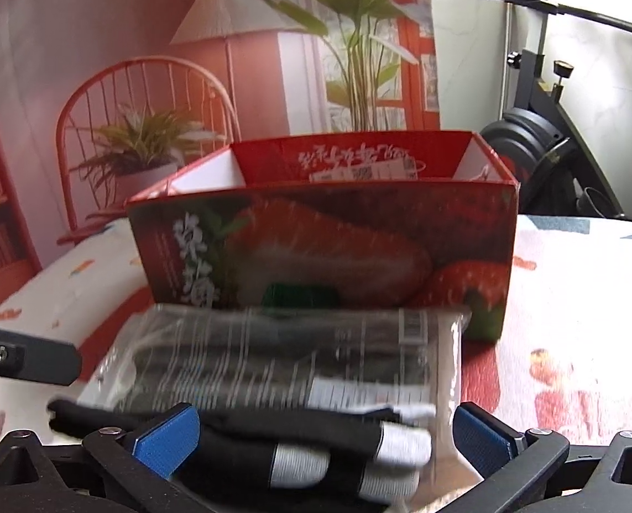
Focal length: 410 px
Q1. depth from camera for the spot at pixel (107, 247)
Use cm.
A1. About 62.0 cm.

Q2. depth from camera for the spot at pixel (251, 163)
Use cm.
A2. About 52.1 cm.

Q3. depth from camera for the spot at pixel (255, 432)
Use cm.
A3. About 17.1 cm.

Q4. depth from camera for the spot at pixel (64, 174)
Use cm.
A4. About 79.4 cm.

Q5. depth from camera for the spot at pixel (275, 147)
Use cm.
A5. About 50.5 cm.

